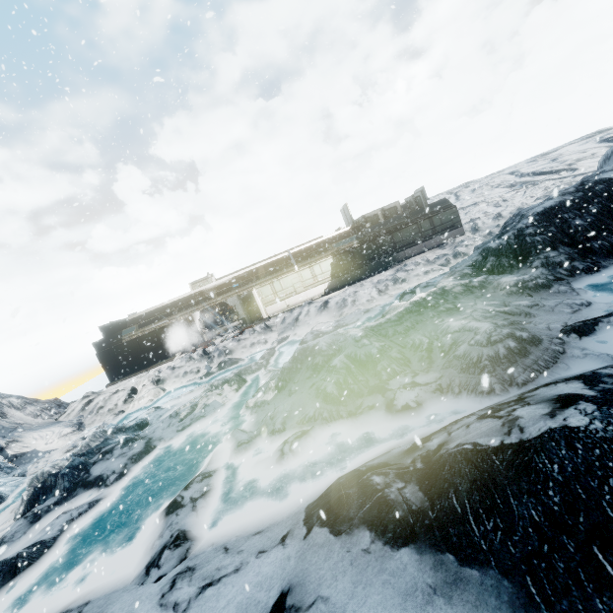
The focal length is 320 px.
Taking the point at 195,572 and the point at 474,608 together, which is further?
the point at 195,572

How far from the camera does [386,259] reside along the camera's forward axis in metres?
26.6

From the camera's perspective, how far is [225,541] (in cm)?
626

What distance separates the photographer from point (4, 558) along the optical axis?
8887 mm

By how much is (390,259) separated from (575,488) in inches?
943

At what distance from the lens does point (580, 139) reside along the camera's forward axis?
5143 cm

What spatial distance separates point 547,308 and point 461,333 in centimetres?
300

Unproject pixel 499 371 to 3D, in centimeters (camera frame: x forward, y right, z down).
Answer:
(768, 468, 157)

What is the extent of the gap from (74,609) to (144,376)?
1830cm

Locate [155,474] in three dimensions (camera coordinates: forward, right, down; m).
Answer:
(10.79, -5.18, 5.76)

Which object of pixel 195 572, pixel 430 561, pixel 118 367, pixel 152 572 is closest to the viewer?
pixel 430 561

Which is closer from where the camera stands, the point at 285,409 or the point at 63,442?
the point at 285,409

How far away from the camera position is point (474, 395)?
7.60 metres

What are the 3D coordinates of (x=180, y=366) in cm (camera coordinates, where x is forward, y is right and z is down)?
(2223, -887, 422)

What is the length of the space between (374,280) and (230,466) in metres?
18.9

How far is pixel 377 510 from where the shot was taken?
4.89 meters

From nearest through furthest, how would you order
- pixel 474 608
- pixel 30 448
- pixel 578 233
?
pixel 474 608
pixel 578 233
pixel 30 448

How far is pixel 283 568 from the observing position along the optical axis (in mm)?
4880

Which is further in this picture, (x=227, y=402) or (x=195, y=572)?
(x=227, y=402)

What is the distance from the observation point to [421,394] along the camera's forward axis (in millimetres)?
8274

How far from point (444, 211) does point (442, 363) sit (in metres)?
21.2

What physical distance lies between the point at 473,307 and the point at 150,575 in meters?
11.4

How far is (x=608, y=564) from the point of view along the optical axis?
126 inches
